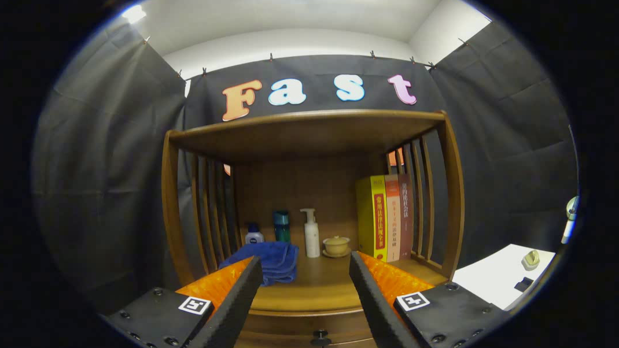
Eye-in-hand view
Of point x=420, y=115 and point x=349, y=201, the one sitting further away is point x=349, y=201.
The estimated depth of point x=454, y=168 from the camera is one foot.
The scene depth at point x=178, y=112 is four feet.
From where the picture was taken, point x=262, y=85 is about four feet away.
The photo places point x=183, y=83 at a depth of four feet.
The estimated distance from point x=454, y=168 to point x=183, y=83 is seven feet.
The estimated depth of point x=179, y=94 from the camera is four feet.
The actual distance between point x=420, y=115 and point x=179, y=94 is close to six feet.
